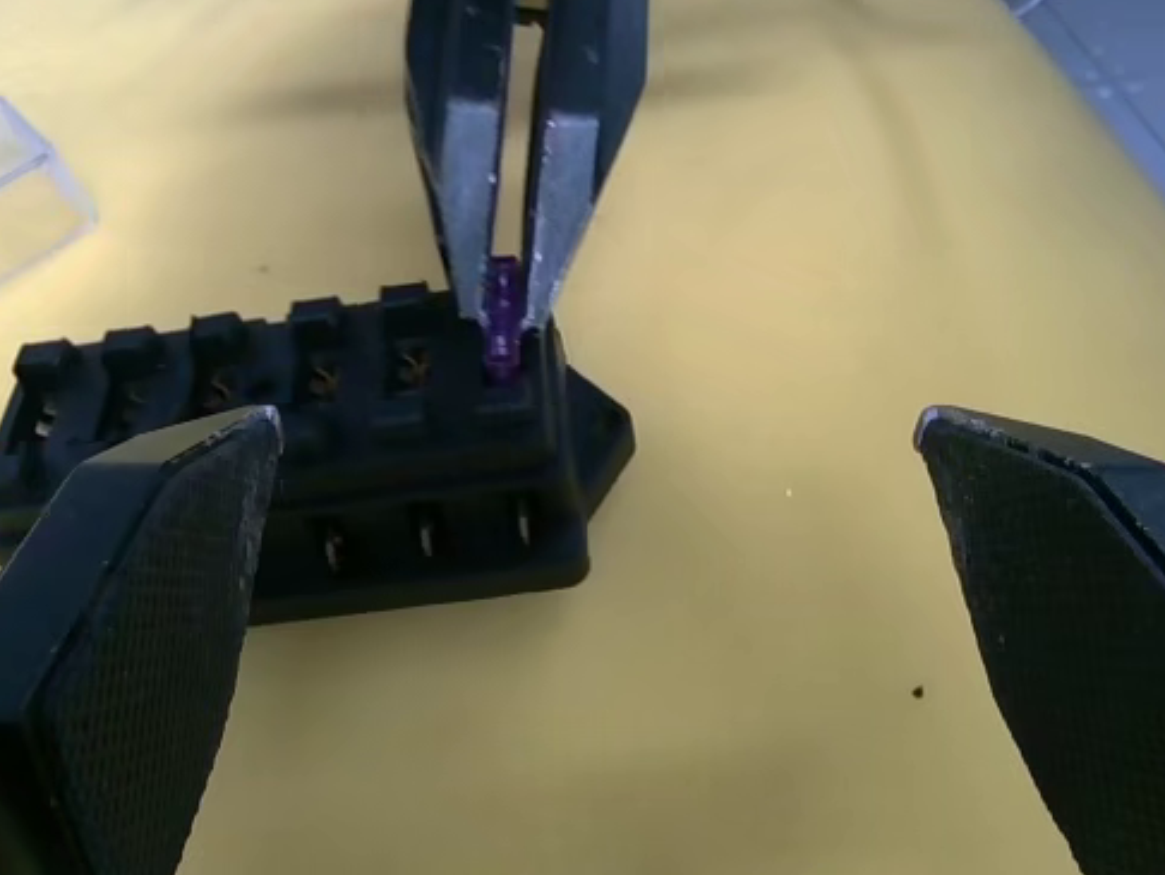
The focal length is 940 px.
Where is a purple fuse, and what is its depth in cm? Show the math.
Location: (504, 315)
Edges: (499, 380), (507, 258)
Span in pixels = sqrt((507 - 499)^2 + (380 - 258)^2) = 122 px
Physical span: about 1.8 cm
Depth = focal length * physical span / span in pixels = 940 * 1.8 / 122 = 13.9 cm
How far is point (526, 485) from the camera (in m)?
0.137
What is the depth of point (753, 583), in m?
0.141
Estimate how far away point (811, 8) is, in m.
0.238
